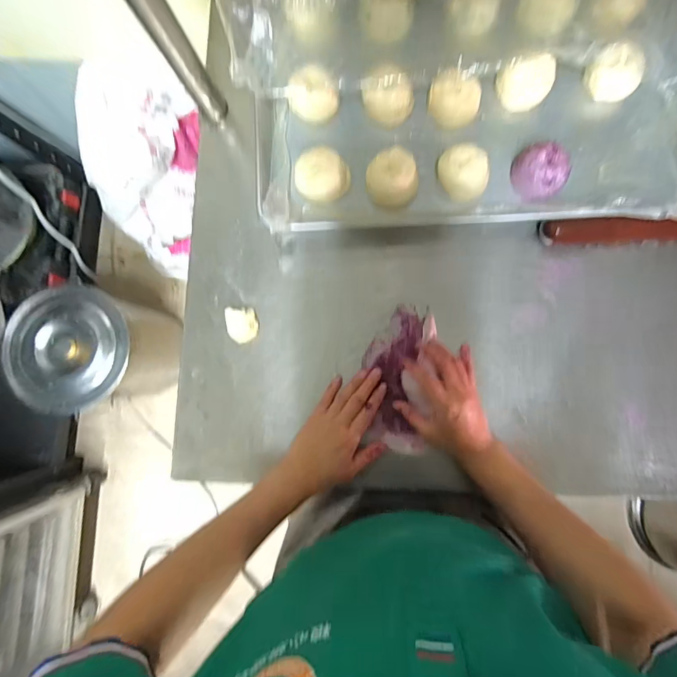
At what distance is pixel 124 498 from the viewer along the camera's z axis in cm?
148.6

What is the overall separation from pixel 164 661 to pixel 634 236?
71.1 centimetres

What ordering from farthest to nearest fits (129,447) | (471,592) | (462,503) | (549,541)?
(129,447)
(462,503)
(549,541)
(471,592)

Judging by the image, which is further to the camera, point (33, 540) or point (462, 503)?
point (33, 540)

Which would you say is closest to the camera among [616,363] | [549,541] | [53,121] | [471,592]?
[471,592]

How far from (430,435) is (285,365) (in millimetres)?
211

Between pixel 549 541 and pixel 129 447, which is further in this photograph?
pixel 129 447

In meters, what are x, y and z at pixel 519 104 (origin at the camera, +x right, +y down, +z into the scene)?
(0.258, -0.334, 0.518)

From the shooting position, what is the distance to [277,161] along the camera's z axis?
538 mm

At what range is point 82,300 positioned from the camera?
1.075m

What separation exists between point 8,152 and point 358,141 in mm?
1092

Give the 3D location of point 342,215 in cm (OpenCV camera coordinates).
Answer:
(0.8, -17.9, 55.6)

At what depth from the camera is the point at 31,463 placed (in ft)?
4.187

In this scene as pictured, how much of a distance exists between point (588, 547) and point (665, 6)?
2.342ft

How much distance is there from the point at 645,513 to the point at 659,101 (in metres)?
1.270

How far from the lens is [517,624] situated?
220mm

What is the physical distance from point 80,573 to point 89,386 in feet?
2.285

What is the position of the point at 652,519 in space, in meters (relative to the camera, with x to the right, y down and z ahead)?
(1.003, 0.574, 1.186)

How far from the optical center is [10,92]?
3.370 feet

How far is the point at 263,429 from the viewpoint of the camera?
53.5 centimetres

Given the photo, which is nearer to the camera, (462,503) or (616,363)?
(462,503)

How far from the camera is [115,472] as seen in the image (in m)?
1.469

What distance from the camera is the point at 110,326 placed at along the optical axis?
105.6 centimetres
